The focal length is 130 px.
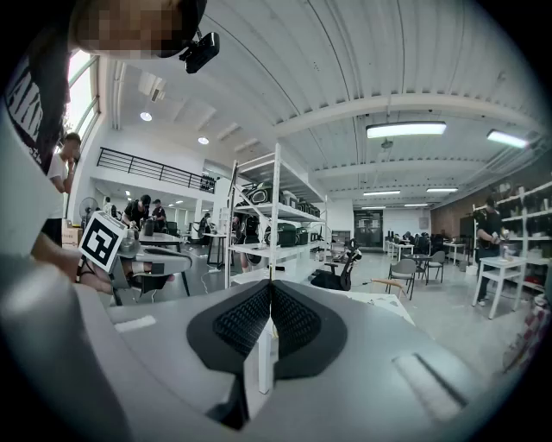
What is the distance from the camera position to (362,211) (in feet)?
15.958

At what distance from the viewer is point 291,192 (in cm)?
208.7

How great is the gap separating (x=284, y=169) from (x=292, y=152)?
5.032ft

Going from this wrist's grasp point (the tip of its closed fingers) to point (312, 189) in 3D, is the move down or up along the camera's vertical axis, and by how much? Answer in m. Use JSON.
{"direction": "up", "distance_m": 0.482}

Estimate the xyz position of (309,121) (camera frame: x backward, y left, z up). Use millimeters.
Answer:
(-1516, -452, 1338)

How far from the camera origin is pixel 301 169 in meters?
2.935

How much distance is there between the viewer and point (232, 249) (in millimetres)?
1256

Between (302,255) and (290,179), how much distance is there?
1.831 m

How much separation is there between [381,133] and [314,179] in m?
2.341

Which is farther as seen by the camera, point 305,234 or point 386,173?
point 386,173

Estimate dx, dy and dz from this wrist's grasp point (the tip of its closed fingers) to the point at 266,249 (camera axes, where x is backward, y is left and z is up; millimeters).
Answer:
(-1123, 82, -237)

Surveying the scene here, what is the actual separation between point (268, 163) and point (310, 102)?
116.7 cm

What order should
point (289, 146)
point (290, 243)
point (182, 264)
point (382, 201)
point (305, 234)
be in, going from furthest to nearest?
point (382, 201), point (289, 146), point (305, 234), point (290, 243), point (182, 264)

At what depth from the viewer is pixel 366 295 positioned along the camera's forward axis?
2.433 ft

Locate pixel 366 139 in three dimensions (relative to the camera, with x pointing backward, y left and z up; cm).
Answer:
(-184.9, -163.0, 142.8)

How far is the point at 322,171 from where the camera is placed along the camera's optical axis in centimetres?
332.6

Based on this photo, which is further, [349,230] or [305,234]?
[349,230]

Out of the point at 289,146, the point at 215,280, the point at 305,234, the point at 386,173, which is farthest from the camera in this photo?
the point at 386,173

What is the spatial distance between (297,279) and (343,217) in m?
4.258

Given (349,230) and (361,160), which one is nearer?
(361,160)

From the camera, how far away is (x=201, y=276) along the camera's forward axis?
7.255 feet

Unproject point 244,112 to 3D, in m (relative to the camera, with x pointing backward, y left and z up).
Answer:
(-1.497, 0.441, 1.482)

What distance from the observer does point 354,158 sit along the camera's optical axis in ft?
8.359

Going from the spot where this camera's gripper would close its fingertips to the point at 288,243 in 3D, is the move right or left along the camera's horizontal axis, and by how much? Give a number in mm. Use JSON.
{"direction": "right", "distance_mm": 144}

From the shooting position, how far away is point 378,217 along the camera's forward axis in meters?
4.513

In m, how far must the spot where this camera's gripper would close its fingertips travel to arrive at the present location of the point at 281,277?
1.520

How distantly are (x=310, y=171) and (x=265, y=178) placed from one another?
2.192 metres
